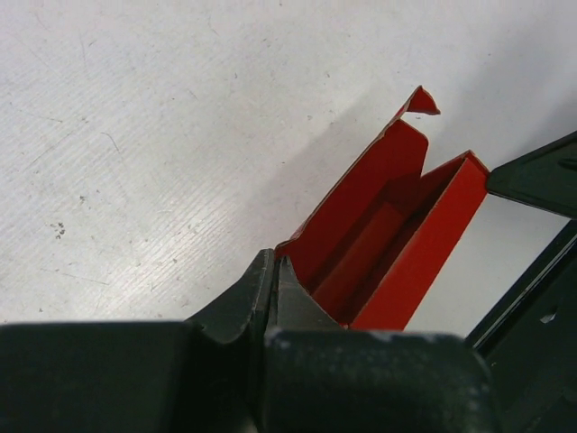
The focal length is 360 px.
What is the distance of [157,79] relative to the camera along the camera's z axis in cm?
26.4

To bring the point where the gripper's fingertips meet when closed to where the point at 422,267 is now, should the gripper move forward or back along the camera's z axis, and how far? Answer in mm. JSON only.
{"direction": "forward", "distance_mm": 24}

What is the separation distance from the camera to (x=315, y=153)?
0.888 feet

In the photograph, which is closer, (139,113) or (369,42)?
(139,113)

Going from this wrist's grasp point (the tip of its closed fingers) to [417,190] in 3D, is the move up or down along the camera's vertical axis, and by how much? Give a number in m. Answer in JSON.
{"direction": "up", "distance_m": 0.036}

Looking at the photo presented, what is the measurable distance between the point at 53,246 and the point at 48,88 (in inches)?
4.53

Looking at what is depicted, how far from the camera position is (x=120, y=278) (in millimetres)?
248

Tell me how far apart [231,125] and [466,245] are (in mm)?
204

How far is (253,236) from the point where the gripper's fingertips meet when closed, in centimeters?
11.2

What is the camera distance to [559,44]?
302 millimetres

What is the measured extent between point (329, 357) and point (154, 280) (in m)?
0.241

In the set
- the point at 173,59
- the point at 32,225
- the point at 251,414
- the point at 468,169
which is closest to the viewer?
the point at 251,414

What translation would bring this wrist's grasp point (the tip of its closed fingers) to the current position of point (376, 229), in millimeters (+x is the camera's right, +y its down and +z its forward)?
(65, -11, 87)

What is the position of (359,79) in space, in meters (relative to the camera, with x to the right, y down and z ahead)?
(0.058, -0.112, 0.280)

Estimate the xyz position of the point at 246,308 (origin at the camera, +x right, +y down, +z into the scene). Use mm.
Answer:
(-10, 21, 87)

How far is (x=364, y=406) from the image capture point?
2.9cm

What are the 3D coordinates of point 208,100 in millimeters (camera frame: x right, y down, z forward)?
(-59, -90, 266)

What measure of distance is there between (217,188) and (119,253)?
8.3cm

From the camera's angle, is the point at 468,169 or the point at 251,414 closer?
the point at 251,414

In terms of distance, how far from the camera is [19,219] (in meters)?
0.244

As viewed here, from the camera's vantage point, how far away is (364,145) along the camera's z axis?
275 millimetres

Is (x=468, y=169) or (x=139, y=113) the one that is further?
(x=139, y=113)

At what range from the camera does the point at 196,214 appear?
10.12 inches

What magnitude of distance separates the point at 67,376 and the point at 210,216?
23.1 cm

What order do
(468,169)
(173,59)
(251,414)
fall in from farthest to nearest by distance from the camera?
(173,59) → (468,169) → (251,414)

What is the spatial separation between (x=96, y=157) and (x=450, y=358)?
0.275 metres

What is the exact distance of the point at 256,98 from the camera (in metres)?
0.270
